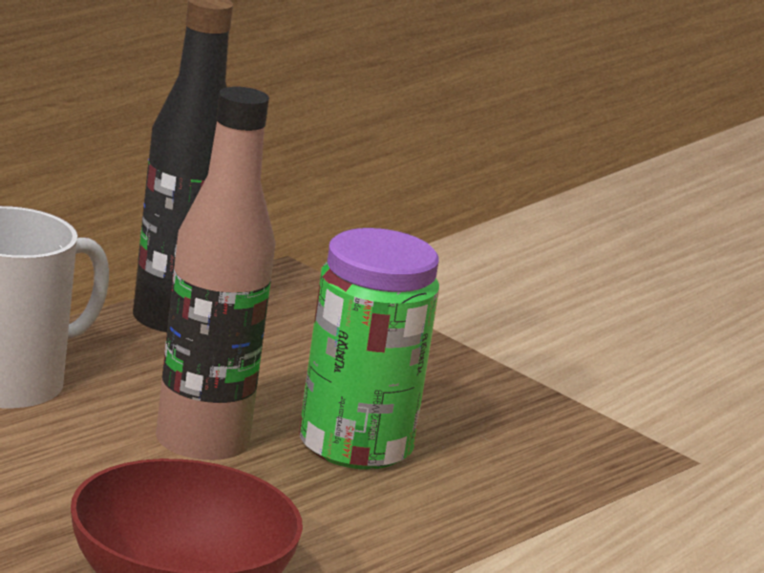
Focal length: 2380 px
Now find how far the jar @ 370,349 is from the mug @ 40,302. About 0.21 m.
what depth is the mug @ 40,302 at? About 1.49 m.
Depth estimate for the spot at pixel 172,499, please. About 1.38 m.
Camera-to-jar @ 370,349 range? About 1.47 m.
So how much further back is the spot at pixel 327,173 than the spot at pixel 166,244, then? About 2.21 m.
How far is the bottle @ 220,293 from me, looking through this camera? About 1.44 m.
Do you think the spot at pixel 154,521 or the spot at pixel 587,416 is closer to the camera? The spot at pixel 154,521.
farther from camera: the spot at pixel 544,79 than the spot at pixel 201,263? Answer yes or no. Yes.
